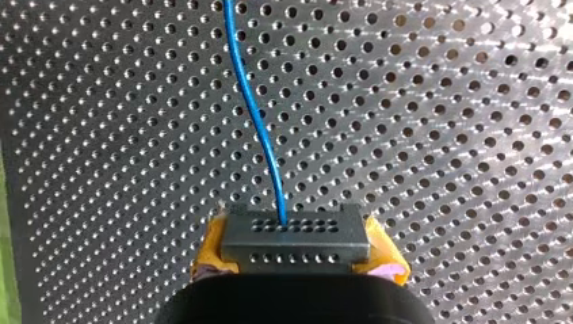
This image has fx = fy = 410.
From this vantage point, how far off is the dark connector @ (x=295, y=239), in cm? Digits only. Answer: 11.4
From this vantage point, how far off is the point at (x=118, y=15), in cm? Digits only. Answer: 34.5
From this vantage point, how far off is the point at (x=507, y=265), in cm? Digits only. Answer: 33.8
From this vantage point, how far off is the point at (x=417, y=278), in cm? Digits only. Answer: 36.0
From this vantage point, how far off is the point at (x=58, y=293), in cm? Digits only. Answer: 46.5
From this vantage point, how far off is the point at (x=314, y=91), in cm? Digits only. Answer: 32.7
